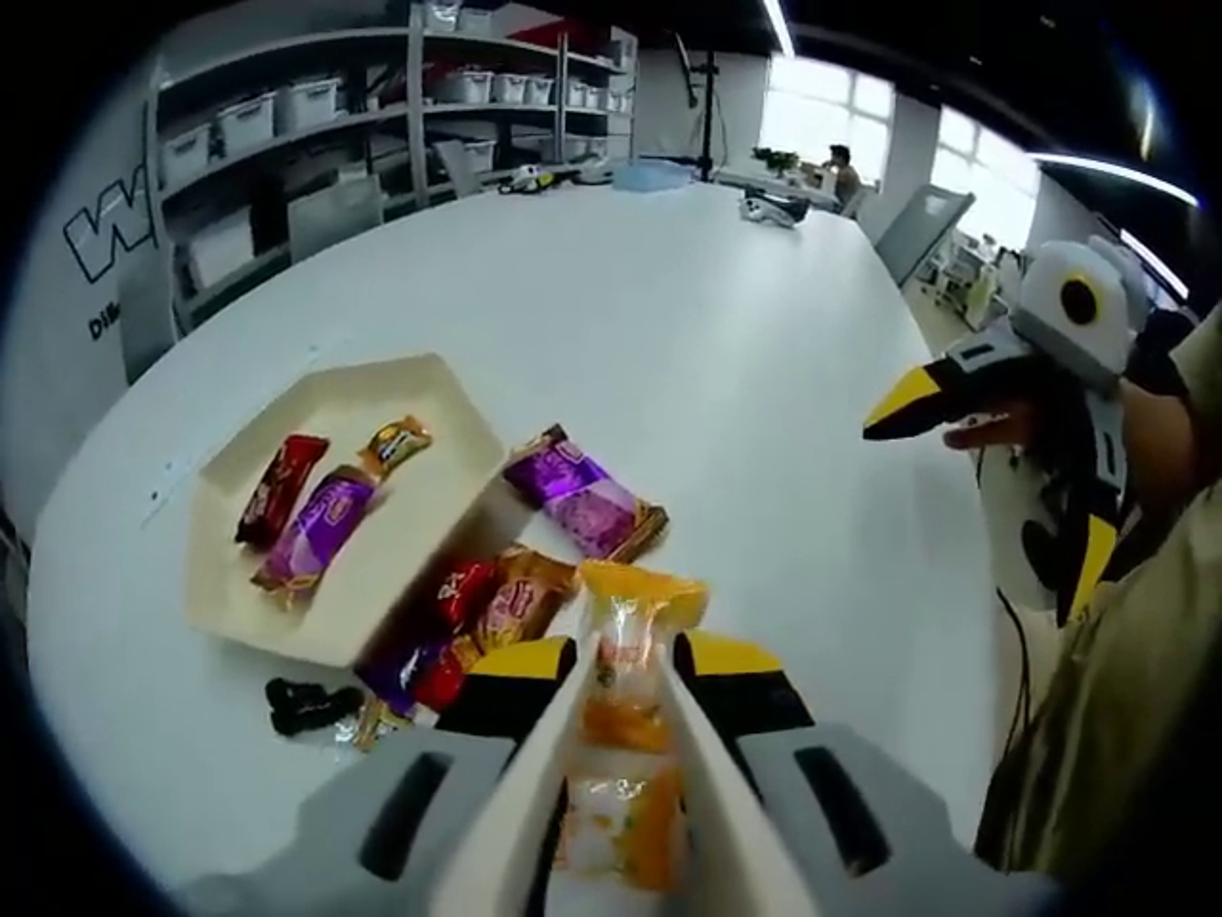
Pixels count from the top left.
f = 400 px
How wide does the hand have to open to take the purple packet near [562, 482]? 0.031 meters
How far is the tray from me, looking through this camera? 0.193 meters
